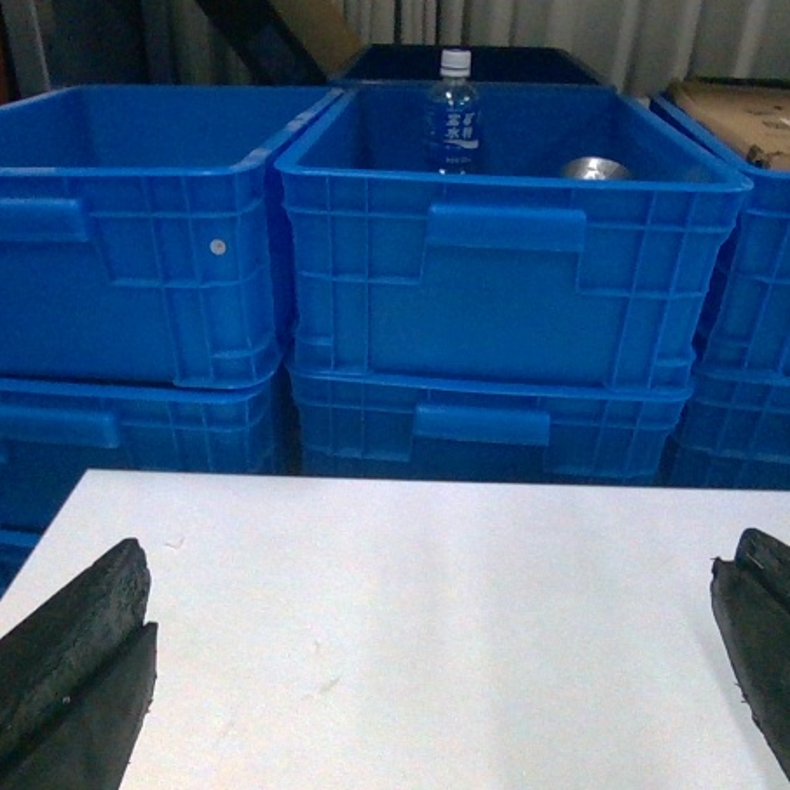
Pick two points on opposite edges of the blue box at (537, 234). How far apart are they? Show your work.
Real span ≈ 29.2 cm
Endpoints: (293, 227), (722, 240)
Apparent span = √((722 - 293)² + (240 - 227)²) = 429 px
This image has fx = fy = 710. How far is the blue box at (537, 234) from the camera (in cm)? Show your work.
Distance = focal length × real span / apparent span = 710 × 29.2 / 429 = 48.3 cm
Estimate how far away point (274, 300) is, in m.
0.539
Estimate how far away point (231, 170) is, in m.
0.438
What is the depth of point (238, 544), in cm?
46.4
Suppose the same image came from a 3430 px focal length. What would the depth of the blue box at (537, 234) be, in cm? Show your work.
Distance = focal length × real span / apparent span = 3430 × 29.2 / 429 = 233.5 cm
